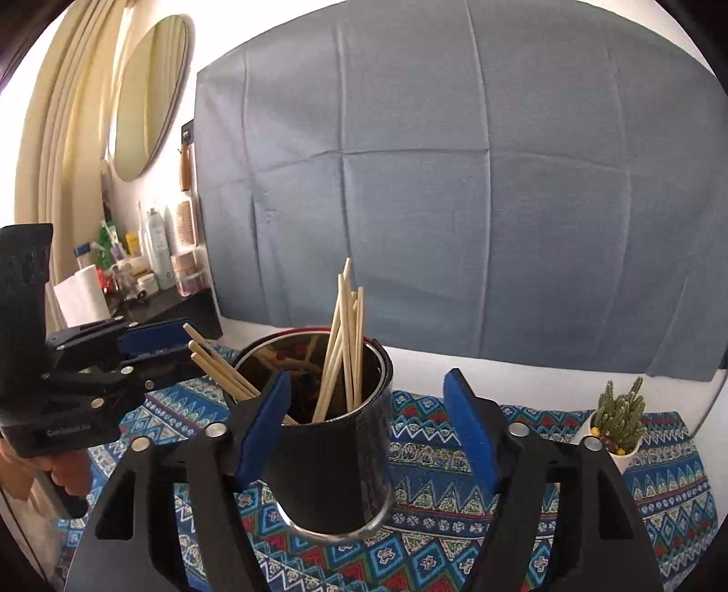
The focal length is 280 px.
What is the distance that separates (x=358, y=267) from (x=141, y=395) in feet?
1.168

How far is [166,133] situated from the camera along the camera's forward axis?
49.2cm

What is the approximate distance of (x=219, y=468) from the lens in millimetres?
61

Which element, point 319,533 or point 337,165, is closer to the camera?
point 319,533

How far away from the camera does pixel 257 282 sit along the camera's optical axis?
53.0 centimetres

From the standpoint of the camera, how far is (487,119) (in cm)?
27.2

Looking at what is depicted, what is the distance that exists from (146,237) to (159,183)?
0.503ft

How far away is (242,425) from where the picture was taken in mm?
80

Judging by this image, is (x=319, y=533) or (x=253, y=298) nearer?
(x=319, y=533)

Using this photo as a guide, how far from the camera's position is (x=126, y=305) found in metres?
0.532

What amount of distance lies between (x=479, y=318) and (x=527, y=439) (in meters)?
0.334

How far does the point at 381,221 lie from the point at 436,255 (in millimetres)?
91

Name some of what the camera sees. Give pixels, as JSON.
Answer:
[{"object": "small potted cactus", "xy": [619, 424]}]

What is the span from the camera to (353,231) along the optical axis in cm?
40.5

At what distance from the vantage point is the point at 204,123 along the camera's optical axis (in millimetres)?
438

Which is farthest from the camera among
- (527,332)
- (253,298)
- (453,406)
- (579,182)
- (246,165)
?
(253,298)

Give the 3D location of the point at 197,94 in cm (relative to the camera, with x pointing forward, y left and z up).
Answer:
(41.6, 37.8, 47.6)

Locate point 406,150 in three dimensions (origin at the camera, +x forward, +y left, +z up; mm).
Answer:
(330, -58, 202)
